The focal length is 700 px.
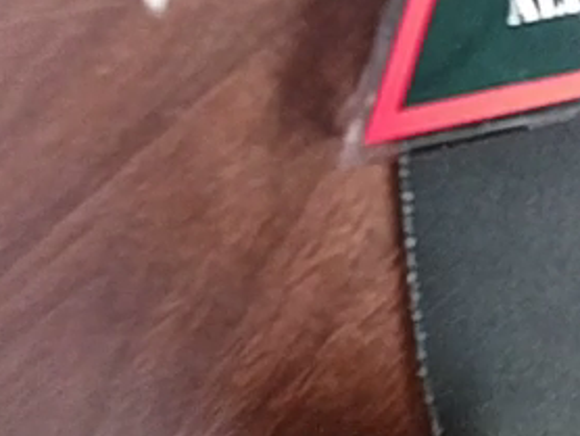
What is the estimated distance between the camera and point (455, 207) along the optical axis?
0.096 metres

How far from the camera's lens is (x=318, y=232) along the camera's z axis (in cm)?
10.1

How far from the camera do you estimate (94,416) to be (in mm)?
111

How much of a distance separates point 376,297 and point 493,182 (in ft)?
0.078

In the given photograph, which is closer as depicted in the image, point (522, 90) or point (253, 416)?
point (522, 90)

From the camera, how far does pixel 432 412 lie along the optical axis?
10.5 cm

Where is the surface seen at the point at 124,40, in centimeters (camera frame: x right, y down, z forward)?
(-2.4, -2.5, 9.6)

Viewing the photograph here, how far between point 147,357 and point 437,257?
0.047 metres

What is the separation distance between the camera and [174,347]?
0.349 feet

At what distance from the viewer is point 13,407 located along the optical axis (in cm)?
11.2

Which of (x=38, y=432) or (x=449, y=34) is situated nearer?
(x=449, y=34)

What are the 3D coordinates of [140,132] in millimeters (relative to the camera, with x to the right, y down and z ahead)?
(-21, -12, 99)

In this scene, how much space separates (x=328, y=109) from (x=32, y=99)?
0.044m

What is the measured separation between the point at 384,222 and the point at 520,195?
0.020 m

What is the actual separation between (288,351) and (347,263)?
0.016 m

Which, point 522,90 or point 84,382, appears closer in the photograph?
point 522,90

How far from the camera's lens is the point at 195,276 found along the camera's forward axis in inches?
4.07

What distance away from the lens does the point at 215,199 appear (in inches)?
3.96

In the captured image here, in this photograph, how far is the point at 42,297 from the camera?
0.106 m

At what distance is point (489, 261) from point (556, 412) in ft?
0.093

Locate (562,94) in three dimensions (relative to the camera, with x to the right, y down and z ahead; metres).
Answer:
(0.034, -0.015, 0.082)
